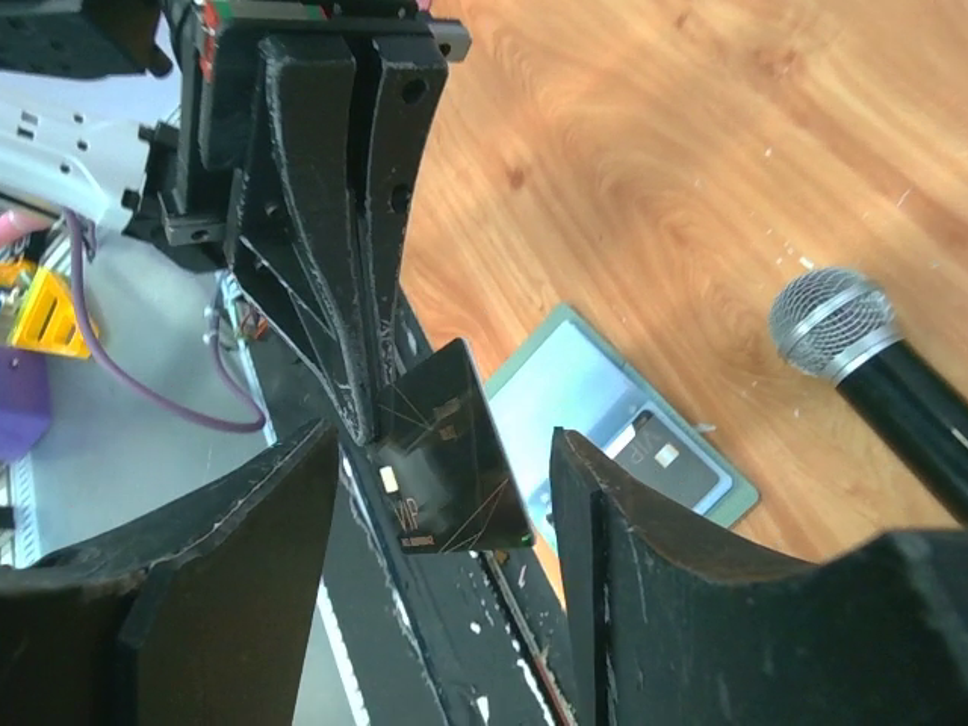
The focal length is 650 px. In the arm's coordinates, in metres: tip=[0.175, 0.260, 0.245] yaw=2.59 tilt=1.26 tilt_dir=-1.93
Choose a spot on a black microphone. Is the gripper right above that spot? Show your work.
Black microphone: pixel (832, 321)
Going straight down, the gripper lands at: (688, 515)
Error right in the image ≈ 0.081 m
Error up in the image ≈ 0.072 m
Image right, in the arm's axes = (cos(yaw), sin(yaw)) = (cos(2.59), sin(2.59)) = (-0.852, 0.524)
Image up, in the arm's axes = (-sin(yaw), cos(yaw)) = (-0.524, -0.852)
Move = error right × image right + error up × image up = 0.081 × (-0.852, 0.524) + 0.072 × (-0.524, -0.852) = (-0.107, -0.019) m
New position = tip + move = (0.175, 0.260) + (-0.107, -0.019) = (0.068, 0.241) m
Length of the move = √((-0.107)² + (-0.019)²) = 0.109 m
Lined up (within 0.02 m)? 0.109 ≥ 0.02, so no
